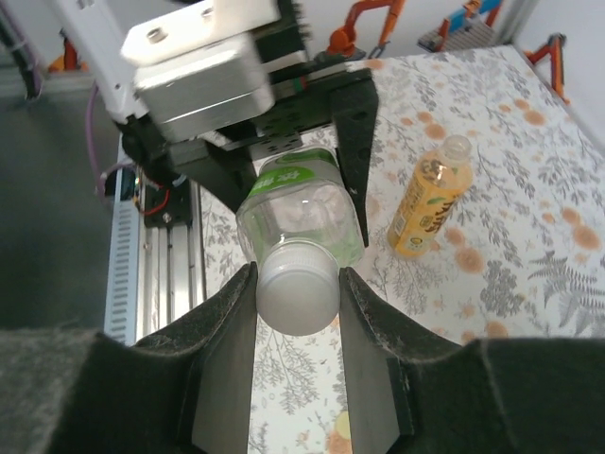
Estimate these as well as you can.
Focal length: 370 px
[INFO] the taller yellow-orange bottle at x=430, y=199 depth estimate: 0.411 m
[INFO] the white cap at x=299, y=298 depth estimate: 0.136 m
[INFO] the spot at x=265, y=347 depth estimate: 0.471 m
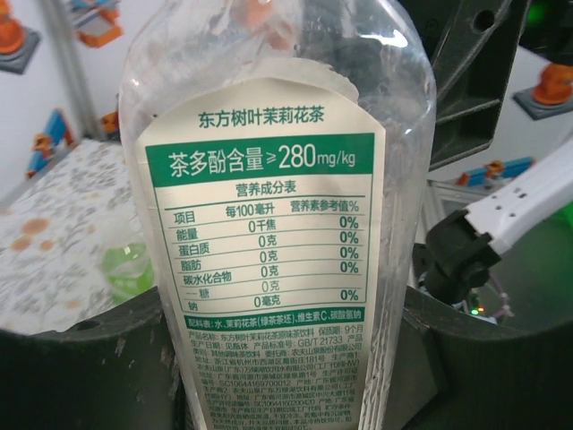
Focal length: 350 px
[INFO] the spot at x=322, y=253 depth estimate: 0.068 m
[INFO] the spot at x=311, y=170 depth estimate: 0.063 m
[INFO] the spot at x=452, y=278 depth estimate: 0.466 m
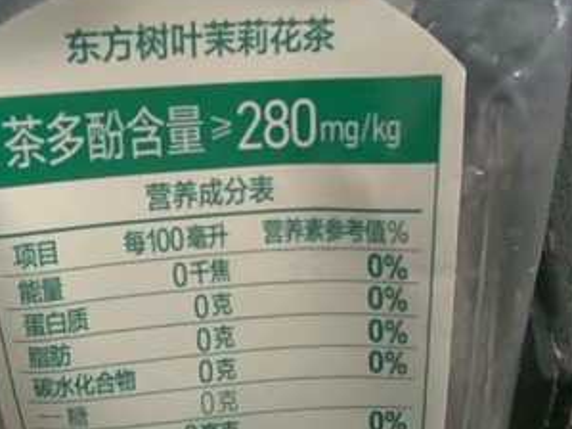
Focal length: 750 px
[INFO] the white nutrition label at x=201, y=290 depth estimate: 0.066 m
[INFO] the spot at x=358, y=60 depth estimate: 0.062 m
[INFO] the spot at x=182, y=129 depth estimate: 0.062 m
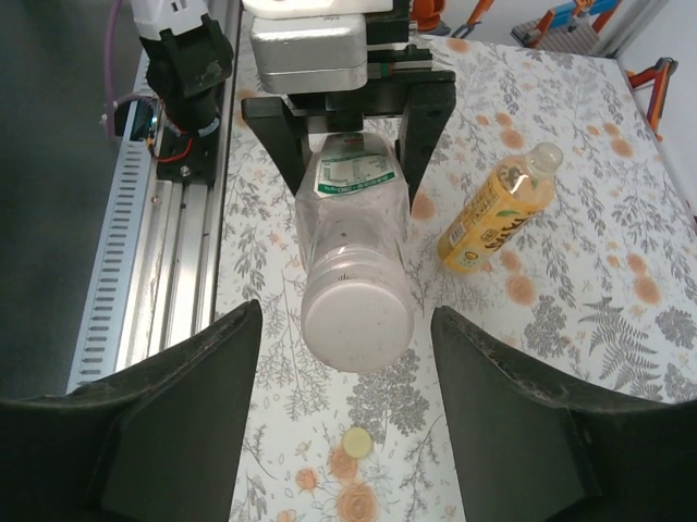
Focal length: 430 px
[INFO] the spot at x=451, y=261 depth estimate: 0.518 m
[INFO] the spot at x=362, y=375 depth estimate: 0.469 m
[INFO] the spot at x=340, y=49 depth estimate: 0.152 m
